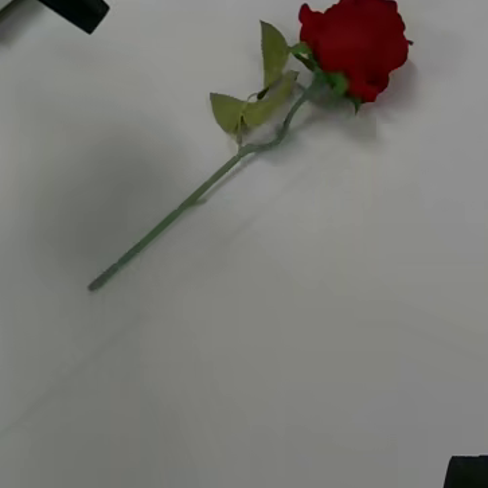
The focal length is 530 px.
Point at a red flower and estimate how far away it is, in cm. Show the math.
Location: (362, 38)
Endpoints: (315, 58), (405, 37)
Size in the image = √((405 − 315)² + (58 − 37)²) = 92 px
Physical size ≈ 6.3 cm
Distance = focal length × physical size ÷ size in the image = 530 × 6.3 ÷ 92 = 36.3 cm
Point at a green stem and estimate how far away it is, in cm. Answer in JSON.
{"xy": [285, 124], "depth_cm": 41.9}
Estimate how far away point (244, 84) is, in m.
0.466
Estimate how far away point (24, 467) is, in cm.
37.8
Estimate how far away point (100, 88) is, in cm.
54.4
